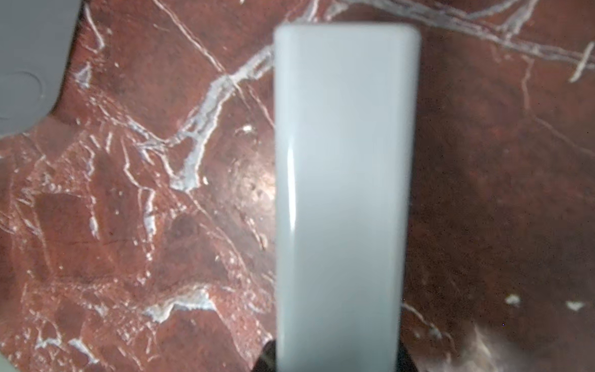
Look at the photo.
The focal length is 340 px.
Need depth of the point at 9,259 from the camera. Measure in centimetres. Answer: 16.3cm
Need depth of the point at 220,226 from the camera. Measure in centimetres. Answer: 12.2cm
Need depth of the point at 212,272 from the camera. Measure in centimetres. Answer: 12.7cm
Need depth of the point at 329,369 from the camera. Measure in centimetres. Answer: 7.4cm
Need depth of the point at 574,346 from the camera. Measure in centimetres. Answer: 9.0cm
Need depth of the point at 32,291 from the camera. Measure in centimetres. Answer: 16.2cm
